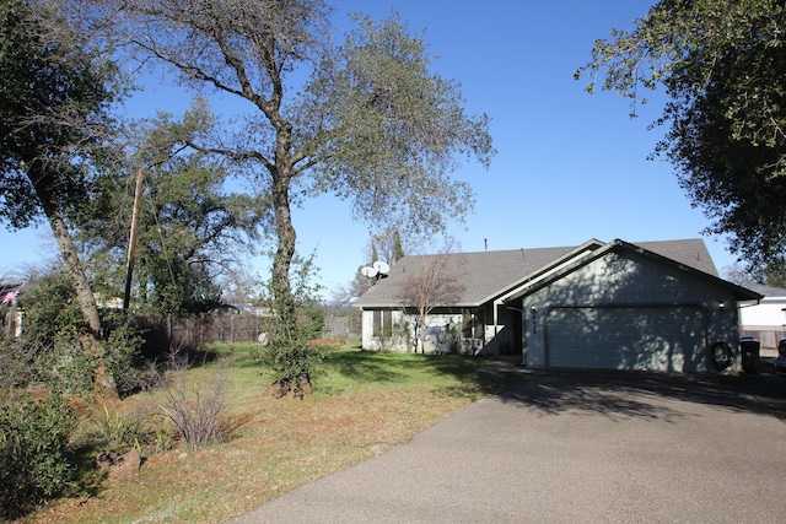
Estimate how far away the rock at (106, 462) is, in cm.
719.9
